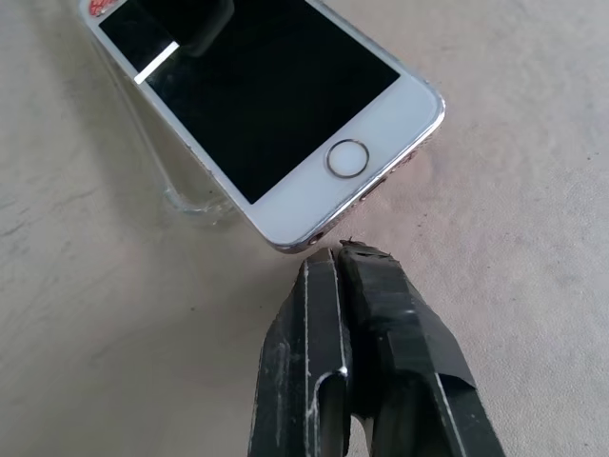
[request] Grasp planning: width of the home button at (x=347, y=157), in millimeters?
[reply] Roughly 10 mm.
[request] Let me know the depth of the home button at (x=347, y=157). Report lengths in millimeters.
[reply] Roughly 92 mm.
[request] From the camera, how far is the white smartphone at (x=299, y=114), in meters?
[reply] Roughly 0.098 m.
